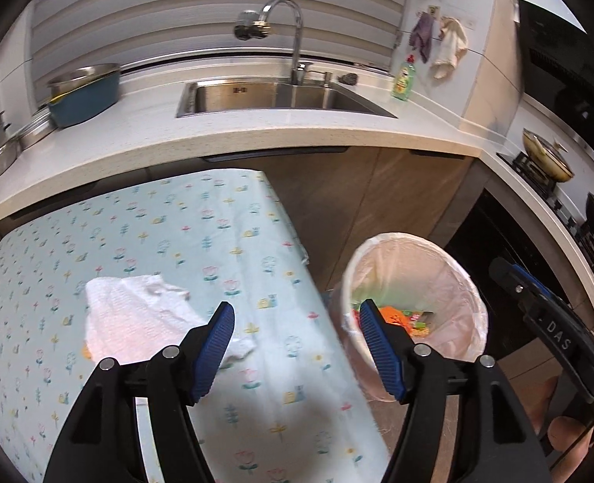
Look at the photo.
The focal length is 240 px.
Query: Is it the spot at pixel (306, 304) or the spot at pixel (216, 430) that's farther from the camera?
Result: spot at pixel (306, 304)
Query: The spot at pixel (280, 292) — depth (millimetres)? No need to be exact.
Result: 248
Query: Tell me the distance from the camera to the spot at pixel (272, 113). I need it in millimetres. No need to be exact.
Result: 431
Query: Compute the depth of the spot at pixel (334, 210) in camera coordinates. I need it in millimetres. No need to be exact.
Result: 627
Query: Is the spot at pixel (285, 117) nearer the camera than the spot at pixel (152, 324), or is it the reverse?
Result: spot at pixel (152, 324)
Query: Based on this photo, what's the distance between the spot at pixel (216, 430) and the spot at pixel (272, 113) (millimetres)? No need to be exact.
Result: 505
